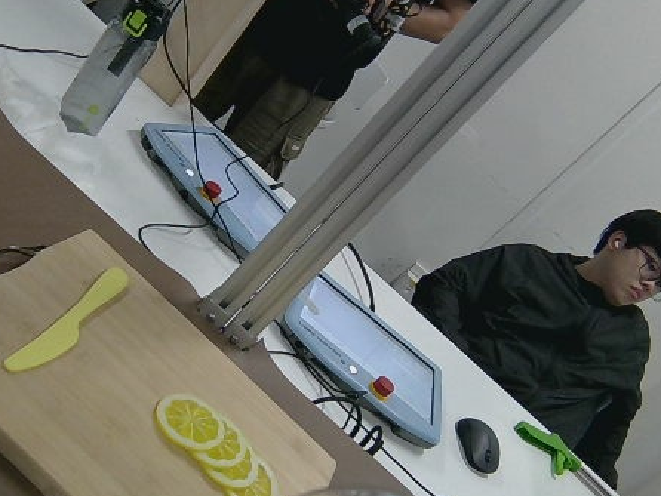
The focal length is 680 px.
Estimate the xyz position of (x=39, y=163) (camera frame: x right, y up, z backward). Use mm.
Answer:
(-303, 88, -698)

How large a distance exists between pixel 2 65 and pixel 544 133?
1.987m

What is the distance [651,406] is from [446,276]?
4.357 ft

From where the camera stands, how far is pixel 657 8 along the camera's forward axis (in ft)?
7.428

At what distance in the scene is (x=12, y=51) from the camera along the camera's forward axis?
1048 mm

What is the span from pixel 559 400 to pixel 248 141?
986mm

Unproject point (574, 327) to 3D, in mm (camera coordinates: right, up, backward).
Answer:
(601, -198, -1728)

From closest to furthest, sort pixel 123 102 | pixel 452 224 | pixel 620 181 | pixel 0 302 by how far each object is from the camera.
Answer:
pixel 0 302 < pixel 123 102 < pixel 620 181 < pixel 452 224

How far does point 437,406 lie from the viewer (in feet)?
3.598

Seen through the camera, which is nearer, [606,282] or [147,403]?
[147,403]

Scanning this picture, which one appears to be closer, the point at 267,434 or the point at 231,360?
the point at 267,434

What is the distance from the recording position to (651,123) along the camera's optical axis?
7.799 feet

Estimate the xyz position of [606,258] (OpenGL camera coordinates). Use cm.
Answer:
(69.1, -2.6, -175.6)

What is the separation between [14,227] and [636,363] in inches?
63.34

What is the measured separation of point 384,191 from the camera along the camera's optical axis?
61.9 cm

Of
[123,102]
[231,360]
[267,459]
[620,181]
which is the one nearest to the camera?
[267,459]

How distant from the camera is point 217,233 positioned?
1.068m

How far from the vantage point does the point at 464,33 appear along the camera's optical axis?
0.568 metres

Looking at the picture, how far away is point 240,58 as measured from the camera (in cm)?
164.2

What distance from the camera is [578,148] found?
2453 mm

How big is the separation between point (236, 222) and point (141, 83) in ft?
1.333

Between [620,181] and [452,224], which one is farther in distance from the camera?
[452,224]

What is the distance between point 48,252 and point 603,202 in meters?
2.268
